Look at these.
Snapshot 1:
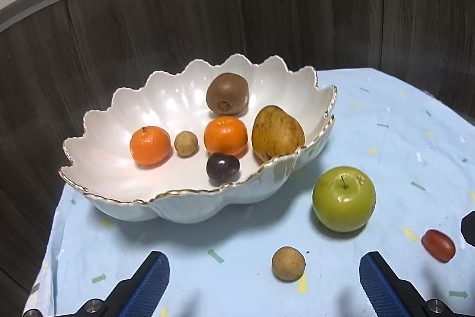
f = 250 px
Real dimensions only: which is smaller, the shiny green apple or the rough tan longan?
the rough tan longan
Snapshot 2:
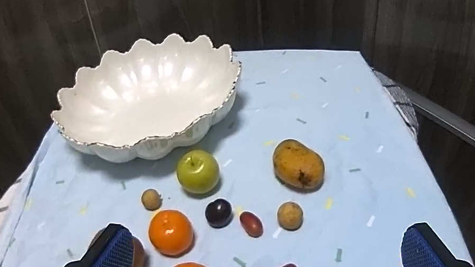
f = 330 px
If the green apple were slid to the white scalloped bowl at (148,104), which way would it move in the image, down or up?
up
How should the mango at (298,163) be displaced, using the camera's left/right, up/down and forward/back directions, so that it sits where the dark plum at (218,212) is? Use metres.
left 0.08 m, down 0.05 m and back 0.03 m
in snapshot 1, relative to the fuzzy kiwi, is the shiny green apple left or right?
right
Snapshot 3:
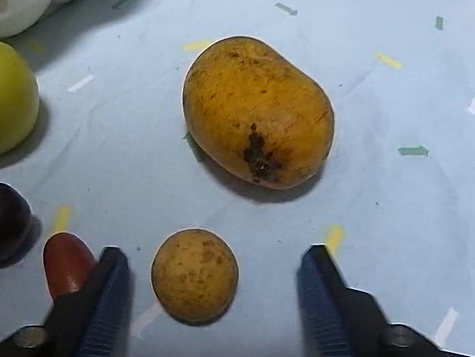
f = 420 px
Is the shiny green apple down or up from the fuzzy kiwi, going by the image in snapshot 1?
down
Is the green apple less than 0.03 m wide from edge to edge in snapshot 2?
no
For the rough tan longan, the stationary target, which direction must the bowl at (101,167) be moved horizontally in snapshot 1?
right
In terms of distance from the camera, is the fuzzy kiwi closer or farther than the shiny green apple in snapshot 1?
farther
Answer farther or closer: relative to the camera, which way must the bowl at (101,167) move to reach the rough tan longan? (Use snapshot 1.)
closer
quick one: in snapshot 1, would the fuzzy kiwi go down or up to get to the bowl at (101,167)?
down
